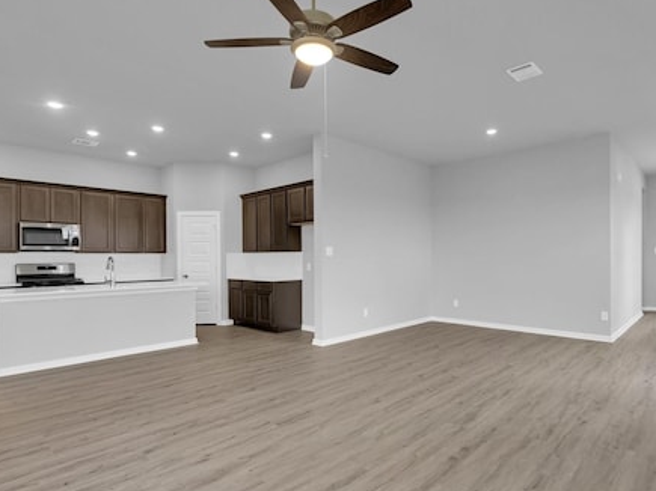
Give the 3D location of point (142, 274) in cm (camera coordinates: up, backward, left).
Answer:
(-54, -759, 333)

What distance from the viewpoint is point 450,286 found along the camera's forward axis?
710 centimetres

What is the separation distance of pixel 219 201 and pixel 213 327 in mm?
2258

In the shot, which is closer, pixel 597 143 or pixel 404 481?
pixel 404 481

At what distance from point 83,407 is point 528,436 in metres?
3.47

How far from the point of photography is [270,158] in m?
7.17

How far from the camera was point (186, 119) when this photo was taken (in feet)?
16.9

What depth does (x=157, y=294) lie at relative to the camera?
219 inches

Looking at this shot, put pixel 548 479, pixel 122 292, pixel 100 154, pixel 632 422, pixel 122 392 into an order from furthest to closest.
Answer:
pixel 100 154
pixel 122 292
pixel 122 392
pixel 632 422
pixel 548 479

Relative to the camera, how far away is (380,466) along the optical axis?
2375 millimetres

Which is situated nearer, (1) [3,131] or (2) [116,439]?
(2) [116,439]

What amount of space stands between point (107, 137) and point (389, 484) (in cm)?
584

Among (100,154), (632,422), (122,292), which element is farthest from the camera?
(100,154)

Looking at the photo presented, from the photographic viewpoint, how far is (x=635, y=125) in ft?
16.5

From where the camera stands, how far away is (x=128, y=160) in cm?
731

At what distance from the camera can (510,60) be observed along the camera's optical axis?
135 inches

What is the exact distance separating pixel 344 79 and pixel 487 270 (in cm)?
418

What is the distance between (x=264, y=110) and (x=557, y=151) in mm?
4259

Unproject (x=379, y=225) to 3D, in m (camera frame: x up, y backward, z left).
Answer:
(0.32, -6.37, -0.83)

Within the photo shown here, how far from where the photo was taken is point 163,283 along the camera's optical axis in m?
5.71

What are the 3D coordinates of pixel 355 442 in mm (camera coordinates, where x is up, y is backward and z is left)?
(-1315, -2689, -190)

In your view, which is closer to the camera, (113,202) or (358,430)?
(358,430)

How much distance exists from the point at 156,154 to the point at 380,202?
3.77 meters
